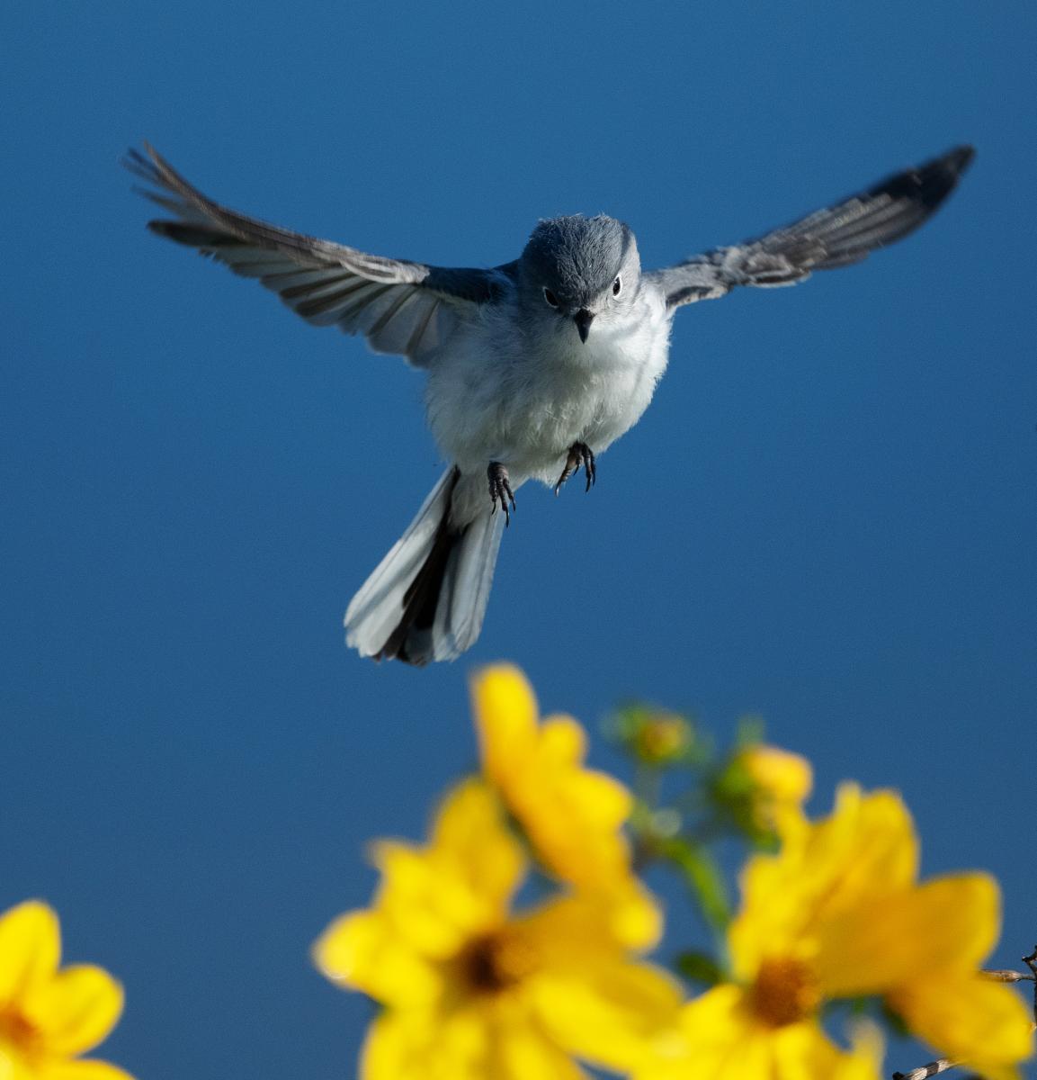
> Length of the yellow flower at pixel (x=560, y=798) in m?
0.050
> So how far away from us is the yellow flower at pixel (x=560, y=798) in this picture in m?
0.302
